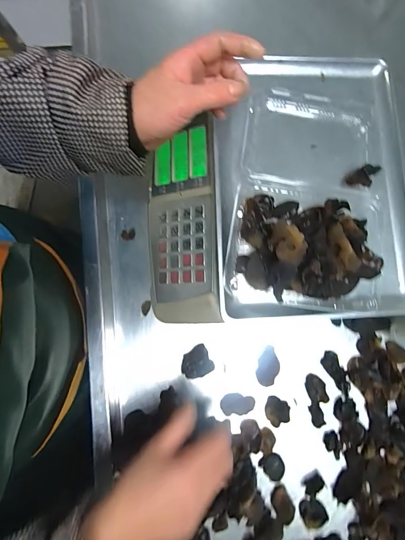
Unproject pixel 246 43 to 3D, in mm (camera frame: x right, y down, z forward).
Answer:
(43, -208, 254)

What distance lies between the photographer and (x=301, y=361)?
45.1cm

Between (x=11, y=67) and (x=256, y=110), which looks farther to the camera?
(x=256, y=110)

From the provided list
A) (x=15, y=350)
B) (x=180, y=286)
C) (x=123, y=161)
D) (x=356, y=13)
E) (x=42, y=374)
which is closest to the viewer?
(x=15, y=350)

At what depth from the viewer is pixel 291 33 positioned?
1.797 ft

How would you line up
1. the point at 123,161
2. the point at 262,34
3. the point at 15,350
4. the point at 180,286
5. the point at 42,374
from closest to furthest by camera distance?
the point at 15,350 → the point at 123,161 → the point at 42,374 → the point at 180,286 → the point at 262,34

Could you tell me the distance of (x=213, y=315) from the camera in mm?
403

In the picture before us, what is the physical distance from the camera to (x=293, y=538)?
0.439 metres

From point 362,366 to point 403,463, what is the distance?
5.05 inches

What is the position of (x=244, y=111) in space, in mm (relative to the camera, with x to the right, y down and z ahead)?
(54, -193, 343)

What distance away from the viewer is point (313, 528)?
0.427m

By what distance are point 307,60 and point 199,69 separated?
0.658ft

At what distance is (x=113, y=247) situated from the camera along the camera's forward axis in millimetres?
481

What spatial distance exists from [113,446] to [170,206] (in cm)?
33.2

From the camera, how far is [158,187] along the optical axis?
450 millimetres

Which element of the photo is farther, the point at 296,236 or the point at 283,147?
the point at 283,147

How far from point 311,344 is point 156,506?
0.867ft

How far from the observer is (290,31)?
0.546m

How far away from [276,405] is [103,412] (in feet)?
0.754

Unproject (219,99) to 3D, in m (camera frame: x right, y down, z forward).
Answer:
(0.018, -0.154, 0.256)

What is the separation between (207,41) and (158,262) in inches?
10.69

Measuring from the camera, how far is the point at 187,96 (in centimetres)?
25.0
